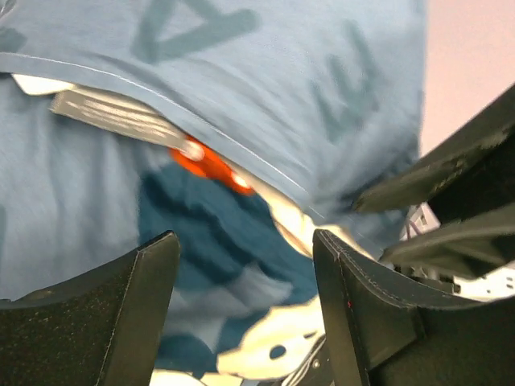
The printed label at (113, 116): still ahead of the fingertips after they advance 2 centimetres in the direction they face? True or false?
True.
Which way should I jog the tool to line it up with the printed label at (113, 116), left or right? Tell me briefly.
Left, that's it.
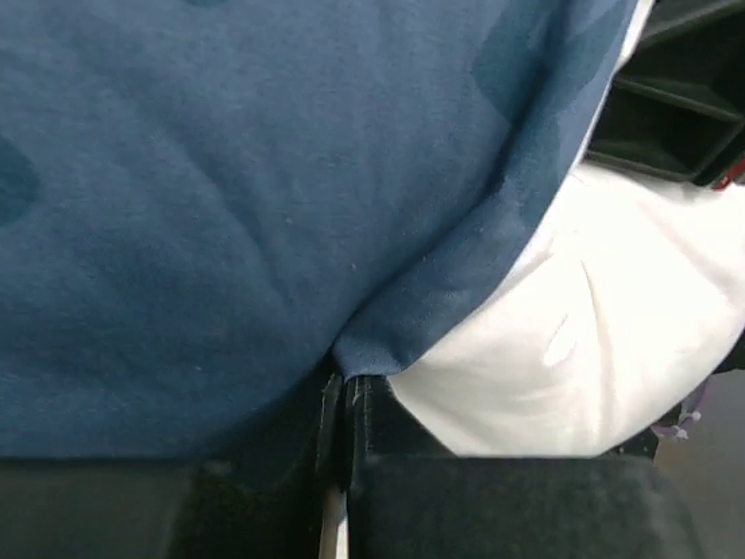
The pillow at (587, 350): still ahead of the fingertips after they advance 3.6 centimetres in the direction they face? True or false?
False.
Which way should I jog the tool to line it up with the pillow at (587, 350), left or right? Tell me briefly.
Right, that's it.
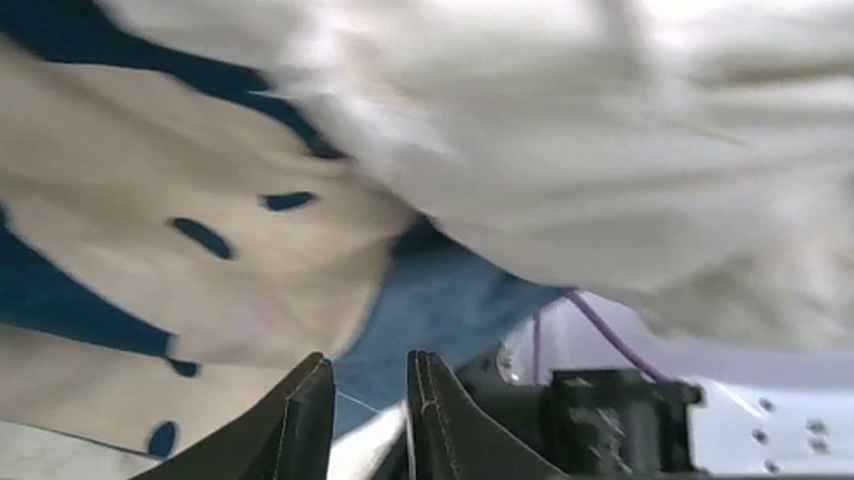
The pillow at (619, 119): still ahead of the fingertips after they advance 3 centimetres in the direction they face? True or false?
False.
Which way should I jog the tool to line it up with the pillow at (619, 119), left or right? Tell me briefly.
Right, that's it.
